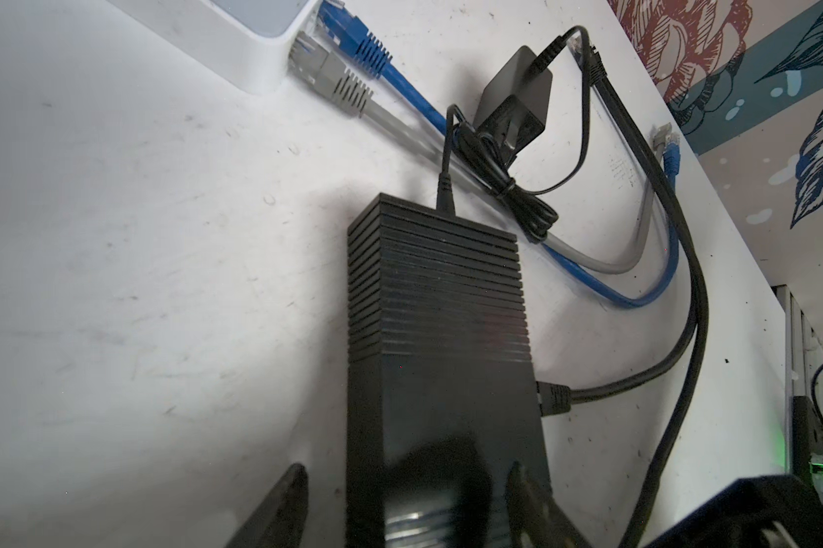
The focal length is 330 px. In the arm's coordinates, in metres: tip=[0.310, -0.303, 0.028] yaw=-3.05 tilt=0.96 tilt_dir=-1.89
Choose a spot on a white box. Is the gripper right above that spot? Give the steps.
White box: at (240, 31)
Where the gripper would land: (401, 480)
Error right in the image ≈ -0.062 m
Error up in the image ≈ 0.121 m
Image right, in the arm's axes = (cos(yaw), sin(yaw)) = (cos(-3.05), sin(-3.05)) = (-0.996, -0.091)
Image up, in the arm's axes = (-sin(yaw), cos(yaw)) = (0.091, -0.996)
Move = error right · image right + error up · image up = -0.062 · (-0.996, -0.091) + 0.121 · (0.091, -0.996) = (0.073, -0.115) m
Goal = tip + move = (0.310, -0.303) + (0.073, -0.115) = (0.383, -0.418) m
Distance to move = √(0.073² + (-0.115)²) = 0.136 m
Lined up (within 0.02 m)? 0.136 ≥ 0.02, so no
